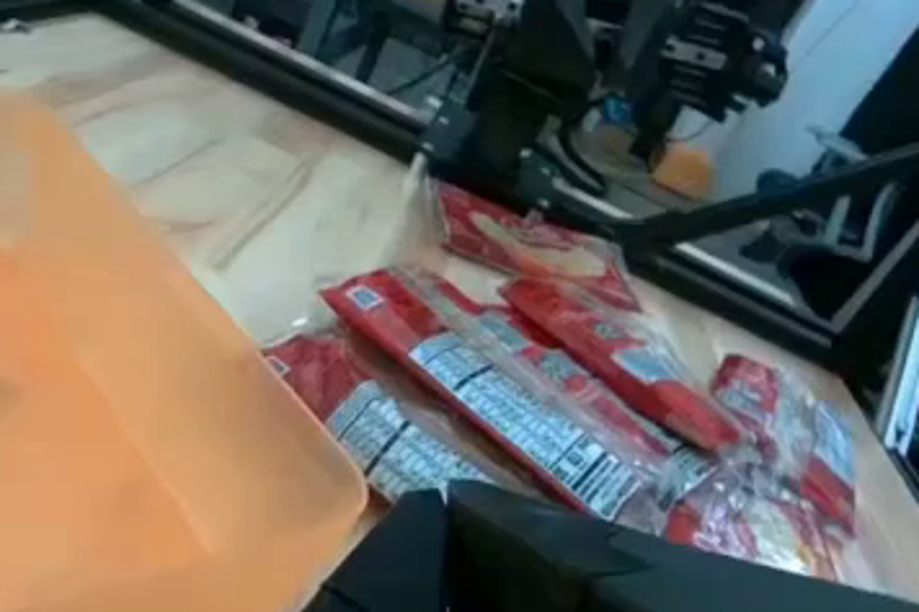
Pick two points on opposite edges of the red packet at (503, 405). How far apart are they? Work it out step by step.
Actual size ~ 16.4 cm
Endpoints: (348, 279), (627, 506)
Size in pixels = sqrt((627 - 348)**2 + (506 - 279)**2) = 360 px
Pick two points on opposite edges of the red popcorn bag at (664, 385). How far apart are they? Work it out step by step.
Actual size ~ 15.9 cm
Endpoints: (539, 280), (734, 444)
Size in pixels = sqrt((734 - 539)**2 + (444 - 280)**2) = 255 px
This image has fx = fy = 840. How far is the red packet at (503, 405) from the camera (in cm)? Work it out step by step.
Distance from the camera = focal length * actual size / size in pixels = 840 * 16.4 / 360 = 38.3 cm
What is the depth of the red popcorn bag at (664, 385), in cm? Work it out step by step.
Distance from the camera = focal length * actual size / size in pixels = 840 * 15.9 / 255 = 52.4 cm
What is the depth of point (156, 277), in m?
0.321
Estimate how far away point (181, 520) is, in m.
0.302
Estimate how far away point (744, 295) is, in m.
0.800
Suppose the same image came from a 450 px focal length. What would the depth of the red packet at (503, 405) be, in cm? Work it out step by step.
Distance from the camera = focal length * actual size / size in pixels = 450 * 16.4 / 360 = 20.5 cm
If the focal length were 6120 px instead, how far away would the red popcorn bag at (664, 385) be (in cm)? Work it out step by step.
Distance from the camera = focal length * actual size / size in pixels = 6120 * 15.9 / 255 = 381.6 cm
